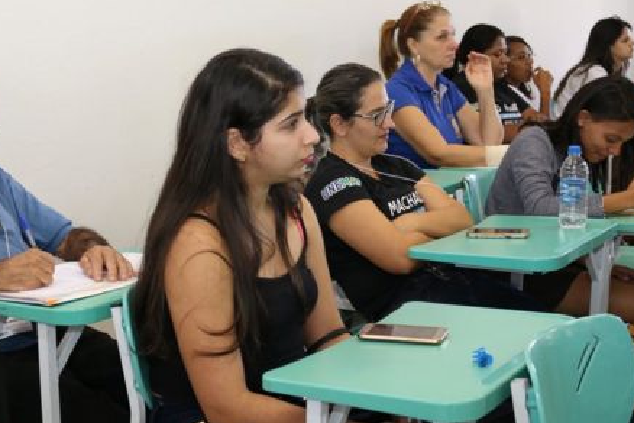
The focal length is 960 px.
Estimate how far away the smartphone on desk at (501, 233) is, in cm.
264.6
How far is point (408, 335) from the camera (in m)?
1.699
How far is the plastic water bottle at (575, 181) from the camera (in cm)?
293.9
